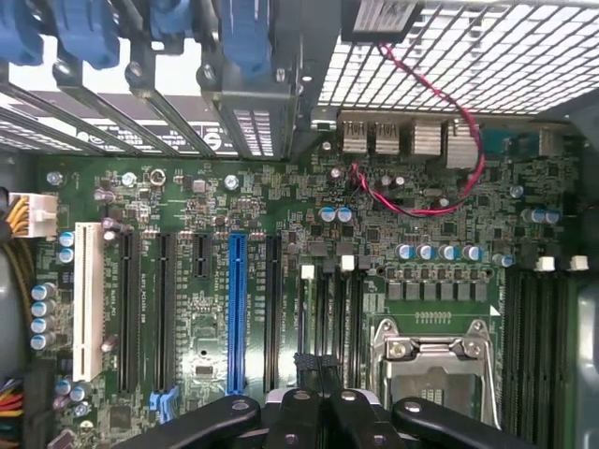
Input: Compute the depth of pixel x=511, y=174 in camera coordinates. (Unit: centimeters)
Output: 22.5
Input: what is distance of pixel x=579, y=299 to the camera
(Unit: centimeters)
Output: 22.7
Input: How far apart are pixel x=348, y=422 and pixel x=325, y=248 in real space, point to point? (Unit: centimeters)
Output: 13.3
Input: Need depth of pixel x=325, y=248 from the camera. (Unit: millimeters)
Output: 214
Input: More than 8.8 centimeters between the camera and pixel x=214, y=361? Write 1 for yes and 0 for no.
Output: 1
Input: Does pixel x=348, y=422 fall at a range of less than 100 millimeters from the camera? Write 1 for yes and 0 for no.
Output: 1
